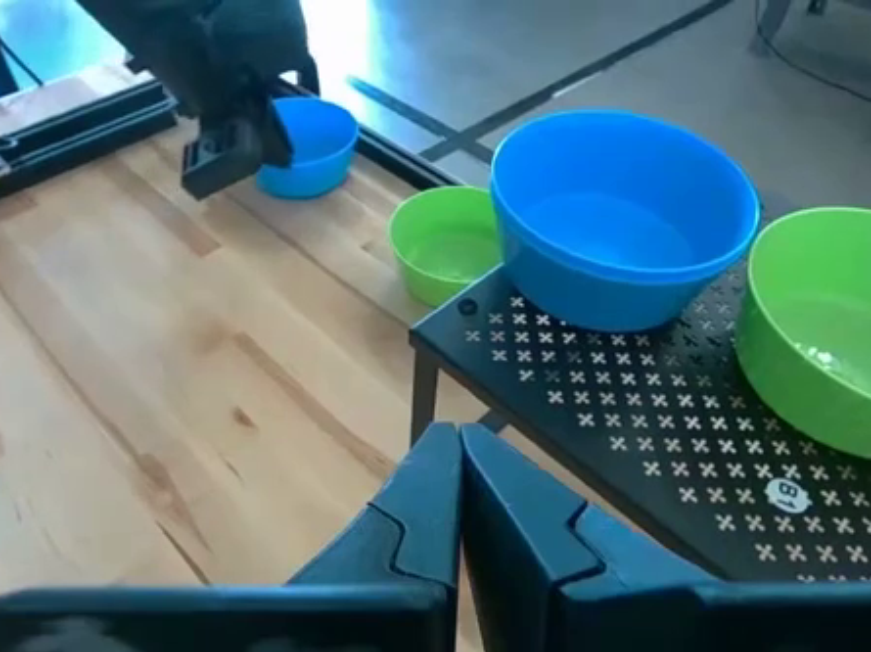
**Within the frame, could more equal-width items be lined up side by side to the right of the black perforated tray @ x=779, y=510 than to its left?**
no

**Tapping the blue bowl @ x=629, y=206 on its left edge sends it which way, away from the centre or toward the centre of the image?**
away from the centre

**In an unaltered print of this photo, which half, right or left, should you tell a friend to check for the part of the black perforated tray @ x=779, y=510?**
right

